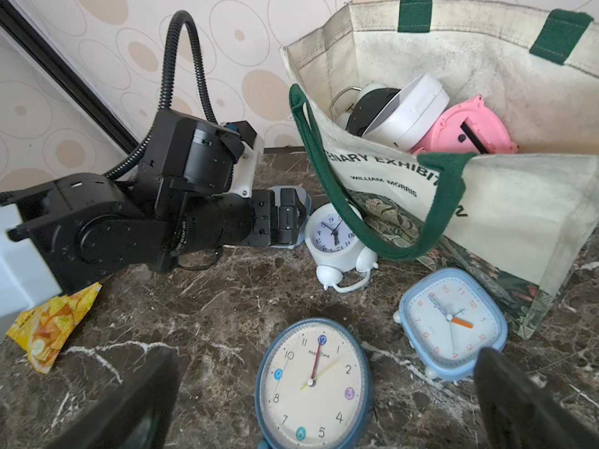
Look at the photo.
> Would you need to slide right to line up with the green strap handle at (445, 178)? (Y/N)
Y
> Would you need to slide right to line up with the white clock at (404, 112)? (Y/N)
Y
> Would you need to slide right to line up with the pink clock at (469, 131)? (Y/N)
Y
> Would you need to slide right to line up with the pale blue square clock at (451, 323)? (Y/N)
Y
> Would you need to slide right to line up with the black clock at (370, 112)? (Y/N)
Y
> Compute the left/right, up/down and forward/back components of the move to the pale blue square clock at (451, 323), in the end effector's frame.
right by 5.1 inches / down by 6.5 inches / forward by 6.4 inches
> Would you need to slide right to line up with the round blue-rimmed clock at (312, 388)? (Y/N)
N
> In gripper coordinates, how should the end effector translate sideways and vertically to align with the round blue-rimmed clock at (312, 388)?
left by 0.5 inches / down by 8.8 inches
